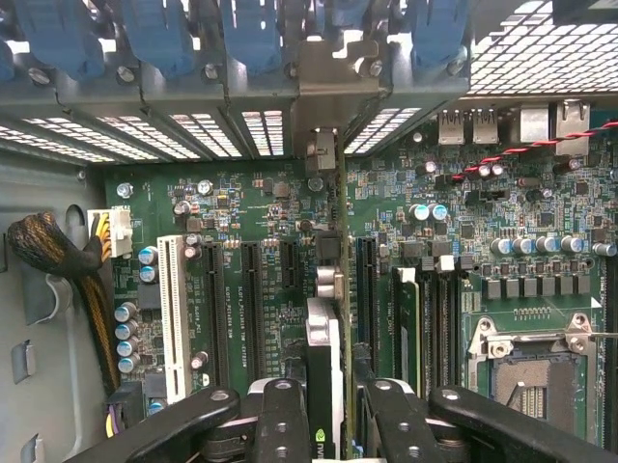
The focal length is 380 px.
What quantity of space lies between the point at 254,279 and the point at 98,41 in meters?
0.137

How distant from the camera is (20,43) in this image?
0.088 meters

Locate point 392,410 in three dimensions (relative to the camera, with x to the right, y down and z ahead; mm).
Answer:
(21, 43, 93)

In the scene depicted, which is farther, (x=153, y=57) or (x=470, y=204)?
(x=470, y=204)

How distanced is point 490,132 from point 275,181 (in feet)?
0.370

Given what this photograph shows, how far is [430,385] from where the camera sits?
0.212 meters

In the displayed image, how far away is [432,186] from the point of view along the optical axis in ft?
0.680

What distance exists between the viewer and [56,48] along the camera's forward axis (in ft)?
0.263

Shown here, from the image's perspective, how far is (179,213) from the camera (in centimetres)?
19.7

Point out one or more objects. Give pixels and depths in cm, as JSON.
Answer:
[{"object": "open processor socket", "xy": [526, 370], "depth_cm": 21.4}, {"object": "green motherboard", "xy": [242, 213], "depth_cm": 20.3}, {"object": "gpu", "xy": [325, 358], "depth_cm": 13.5}]

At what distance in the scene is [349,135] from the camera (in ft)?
0.496

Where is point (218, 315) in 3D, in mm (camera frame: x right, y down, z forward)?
(-48, 43, 204)

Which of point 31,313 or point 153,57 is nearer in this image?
point 153,57

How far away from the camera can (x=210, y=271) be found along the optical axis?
7.92 inches

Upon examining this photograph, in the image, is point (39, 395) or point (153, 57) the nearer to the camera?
point (153, 57)

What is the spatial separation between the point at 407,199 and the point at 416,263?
0.117ft

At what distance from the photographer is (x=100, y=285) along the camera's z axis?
0.611 feet

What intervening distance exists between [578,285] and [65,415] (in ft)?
0.879
